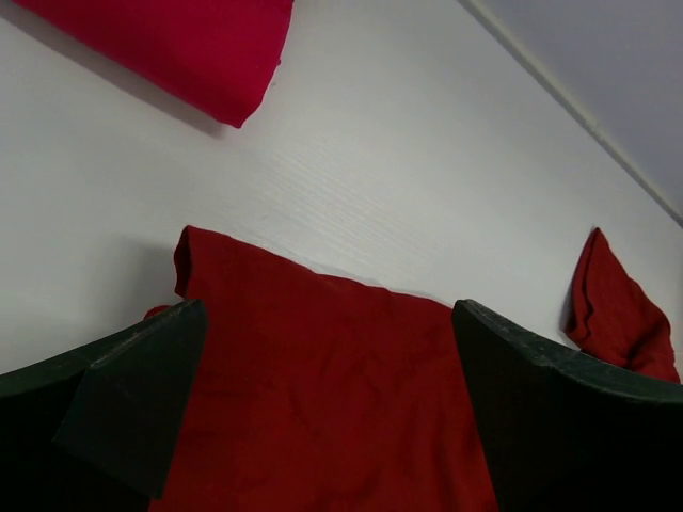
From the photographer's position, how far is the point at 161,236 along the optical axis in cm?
22.5

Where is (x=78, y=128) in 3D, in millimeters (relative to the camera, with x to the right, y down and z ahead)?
(-136, -68, 212)

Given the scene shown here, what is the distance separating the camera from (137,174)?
223 millimetres

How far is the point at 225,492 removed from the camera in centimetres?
20.6

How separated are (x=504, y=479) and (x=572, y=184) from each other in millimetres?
411

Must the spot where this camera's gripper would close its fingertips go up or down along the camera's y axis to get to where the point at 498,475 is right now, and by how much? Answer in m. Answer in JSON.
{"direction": "down", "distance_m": 0.040}

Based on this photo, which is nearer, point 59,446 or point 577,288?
point 59,446

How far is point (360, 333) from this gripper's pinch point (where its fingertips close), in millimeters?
121

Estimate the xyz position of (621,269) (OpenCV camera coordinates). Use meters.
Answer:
(0.305, 0.008, 0.455)

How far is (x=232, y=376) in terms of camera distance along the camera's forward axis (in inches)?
8.35

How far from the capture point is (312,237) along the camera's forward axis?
272mm

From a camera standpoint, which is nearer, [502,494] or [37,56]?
[502,494]

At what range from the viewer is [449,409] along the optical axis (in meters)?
0.295

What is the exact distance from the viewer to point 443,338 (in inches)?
11.78

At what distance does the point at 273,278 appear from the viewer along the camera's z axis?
23.4 centimetres

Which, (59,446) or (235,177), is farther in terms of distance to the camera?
(235,177)

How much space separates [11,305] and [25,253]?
2.5cm

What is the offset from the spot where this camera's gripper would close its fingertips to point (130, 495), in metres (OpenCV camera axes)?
(-0.045, 0.039, -0.051)

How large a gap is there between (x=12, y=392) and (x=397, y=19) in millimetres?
362

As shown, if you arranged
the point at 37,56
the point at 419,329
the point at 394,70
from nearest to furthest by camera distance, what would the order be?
the point at 37,56, the point at 419,329, the point at 394,70

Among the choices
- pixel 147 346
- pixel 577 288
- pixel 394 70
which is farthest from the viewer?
pixel 577 288

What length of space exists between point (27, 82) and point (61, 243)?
81 mm

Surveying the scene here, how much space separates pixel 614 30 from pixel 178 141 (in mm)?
420

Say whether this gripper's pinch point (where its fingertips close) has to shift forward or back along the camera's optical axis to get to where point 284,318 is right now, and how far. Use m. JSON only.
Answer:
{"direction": "forward", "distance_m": 0.083}

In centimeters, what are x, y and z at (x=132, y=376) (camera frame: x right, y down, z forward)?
(-5.1, 2.7, 9.9)

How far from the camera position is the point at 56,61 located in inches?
8.30

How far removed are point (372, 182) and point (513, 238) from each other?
0.155 m
